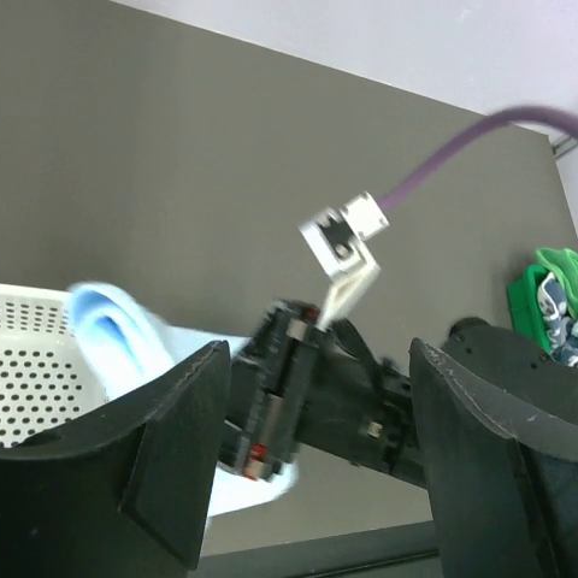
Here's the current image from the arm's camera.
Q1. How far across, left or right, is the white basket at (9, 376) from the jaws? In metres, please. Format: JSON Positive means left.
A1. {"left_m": 0.298}

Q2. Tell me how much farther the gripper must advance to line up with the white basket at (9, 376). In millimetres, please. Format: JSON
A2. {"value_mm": 141}

